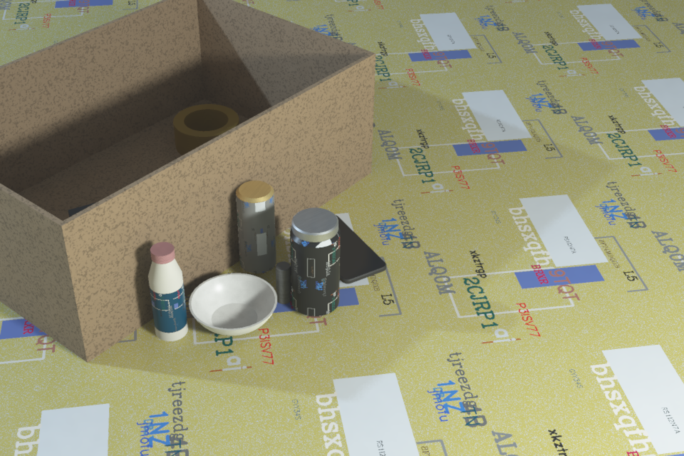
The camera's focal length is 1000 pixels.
I'm wondering how far the bottle located at (167, 293) is from point (294, 155). Reply in plain English. They're about 0.32 m apart.
I need to know: is the can located at (256, 226) over 0.6 m from the camera? Yes
Is it point (457, 151) or the bottle located at (167, 293) that's farther from the camera? Reply in plain English. It would be point (457, 151).
Of point (294, 155) and point (37, 281), which has the smaller depth? Reply in plain English. Point (37, 281), it seems.
